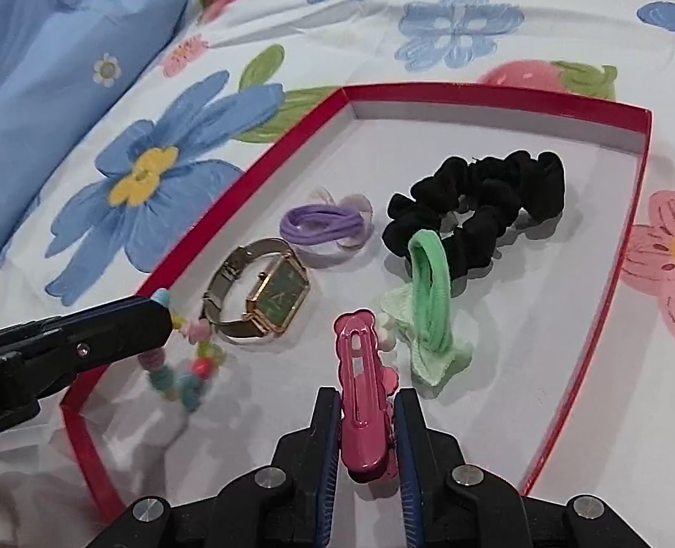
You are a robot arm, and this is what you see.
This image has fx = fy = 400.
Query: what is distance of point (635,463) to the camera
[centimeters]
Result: 8.7 cm
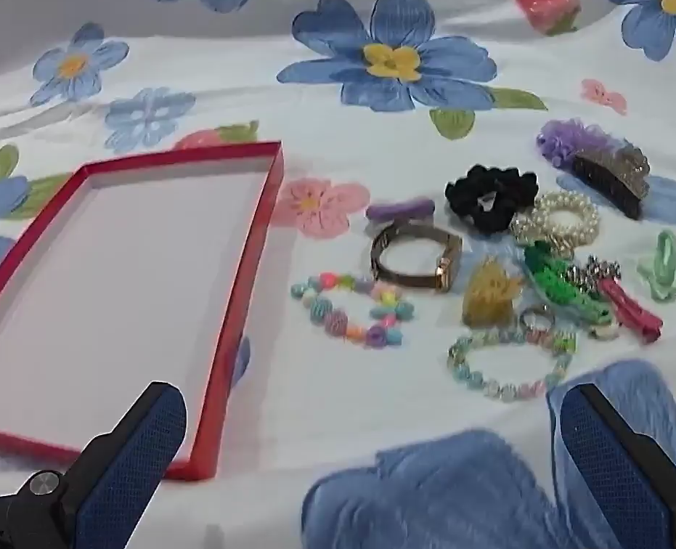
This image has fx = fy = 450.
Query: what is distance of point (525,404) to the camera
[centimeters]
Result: 19.4 cm
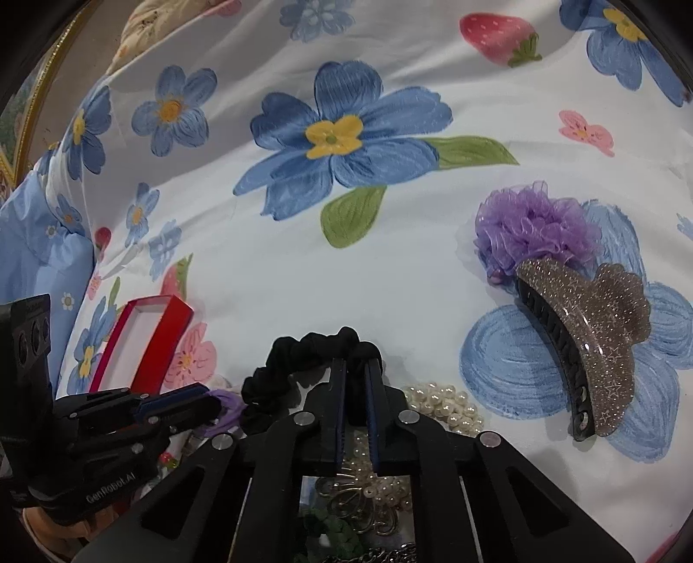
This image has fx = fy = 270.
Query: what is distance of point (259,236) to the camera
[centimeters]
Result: 22.3 cm
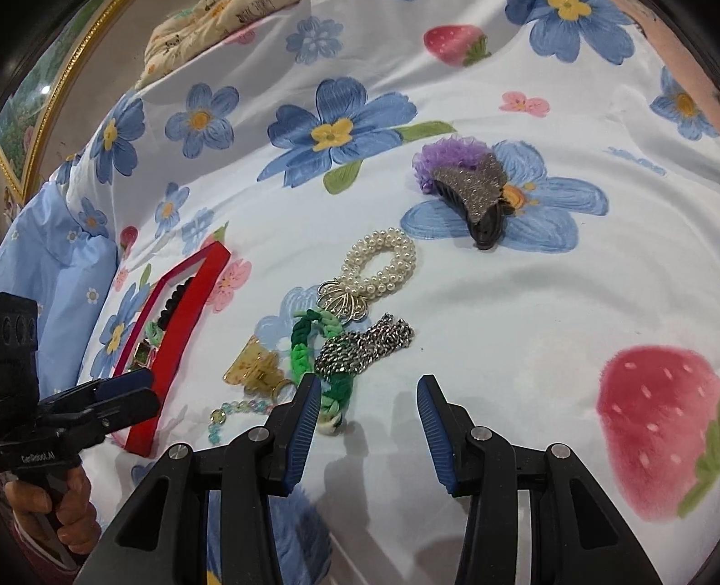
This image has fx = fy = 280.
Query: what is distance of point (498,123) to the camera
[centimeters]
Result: 26.3 cm
